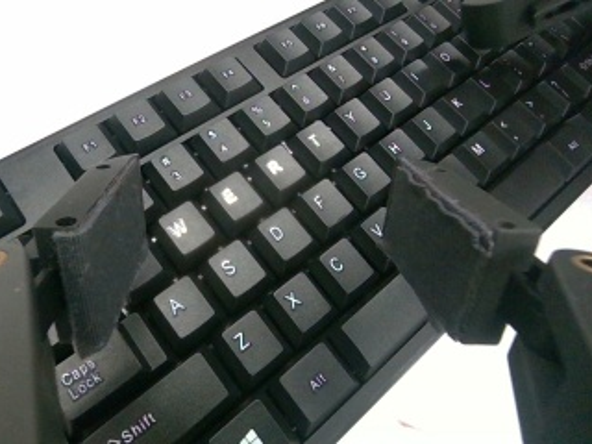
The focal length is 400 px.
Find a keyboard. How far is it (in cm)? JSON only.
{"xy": [274, 328], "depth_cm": 11.6}
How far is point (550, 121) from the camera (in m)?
0.159
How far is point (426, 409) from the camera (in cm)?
12.8
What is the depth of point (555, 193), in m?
0.152
